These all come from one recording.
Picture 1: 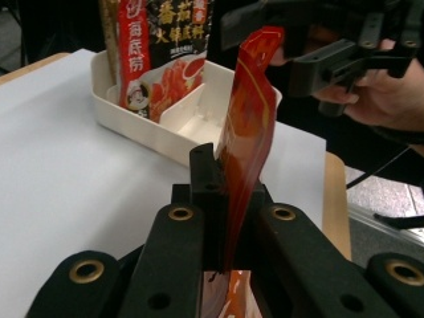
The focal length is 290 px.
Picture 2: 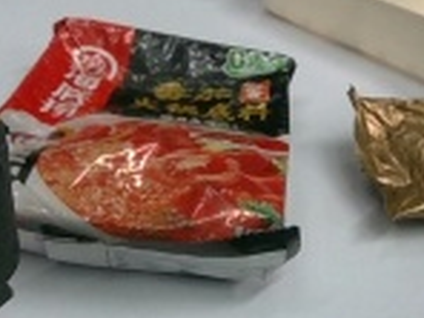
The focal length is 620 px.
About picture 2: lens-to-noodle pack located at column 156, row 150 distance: 0.265 m
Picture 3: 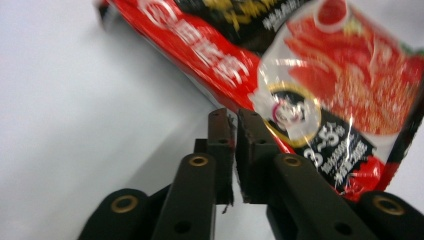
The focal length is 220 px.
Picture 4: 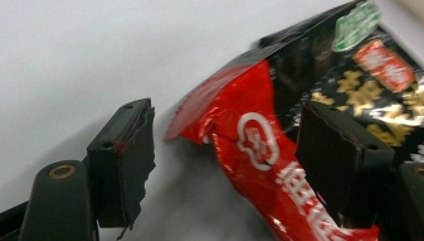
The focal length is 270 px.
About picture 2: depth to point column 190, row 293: 0.254 m
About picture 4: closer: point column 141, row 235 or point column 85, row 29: Point column 141, row 235
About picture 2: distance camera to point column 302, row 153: 0.351 m
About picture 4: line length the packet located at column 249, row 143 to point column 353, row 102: 0.067 m
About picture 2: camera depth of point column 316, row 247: 0.285 m
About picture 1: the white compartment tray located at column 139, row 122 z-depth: 0.354 m
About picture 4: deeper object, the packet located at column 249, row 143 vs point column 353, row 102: Point column 353, row 102
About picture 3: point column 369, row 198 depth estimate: 0.058 m
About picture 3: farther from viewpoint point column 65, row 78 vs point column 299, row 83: Point column 65, row 78
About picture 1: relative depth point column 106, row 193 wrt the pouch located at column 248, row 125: 0.236 m
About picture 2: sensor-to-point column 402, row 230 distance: 0.302 m
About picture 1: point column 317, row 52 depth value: 0.172 m
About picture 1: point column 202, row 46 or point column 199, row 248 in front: Point column 199, row 248
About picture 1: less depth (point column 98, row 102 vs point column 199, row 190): Point column 199, row 190
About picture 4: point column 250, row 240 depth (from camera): 0.124 m
